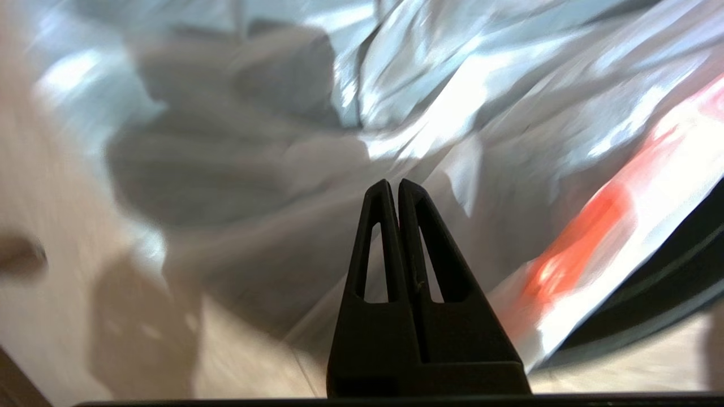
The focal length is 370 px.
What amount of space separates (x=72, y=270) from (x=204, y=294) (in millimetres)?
146

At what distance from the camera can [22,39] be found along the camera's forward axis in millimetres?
349

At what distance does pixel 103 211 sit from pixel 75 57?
155mm

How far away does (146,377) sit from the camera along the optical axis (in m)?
0.464

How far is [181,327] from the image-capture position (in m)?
0.445

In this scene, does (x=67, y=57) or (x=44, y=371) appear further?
(x=44, y=371)

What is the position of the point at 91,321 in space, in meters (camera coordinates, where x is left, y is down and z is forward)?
(0.318, 0.137, 0.435)

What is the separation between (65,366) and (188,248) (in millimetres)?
233

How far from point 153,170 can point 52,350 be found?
275 millimetres

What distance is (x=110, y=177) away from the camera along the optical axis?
1.259 ft

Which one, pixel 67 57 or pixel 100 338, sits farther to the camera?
pixel 100 338

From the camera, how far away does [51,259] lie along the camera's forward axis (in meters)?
0.409

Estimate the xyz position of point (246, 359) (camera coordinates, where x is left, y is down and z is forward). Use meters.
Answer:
(0.143, 0.195, 0.466)

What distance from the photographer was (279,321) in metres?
0.456

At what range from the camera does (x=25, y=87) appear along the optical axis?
1.184 feet

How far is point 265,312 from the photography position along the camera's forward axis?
0.449 metres

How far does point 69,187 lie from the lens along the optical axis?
0.388m

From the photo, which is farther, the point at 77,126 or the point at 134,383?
the point at 134,383

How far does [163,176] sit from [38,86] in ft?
0.483

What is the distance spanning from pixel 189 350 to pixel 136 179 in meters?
0.222

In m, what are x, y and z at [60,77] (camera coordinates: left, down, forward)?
(0.294, -0.127, 0.361)
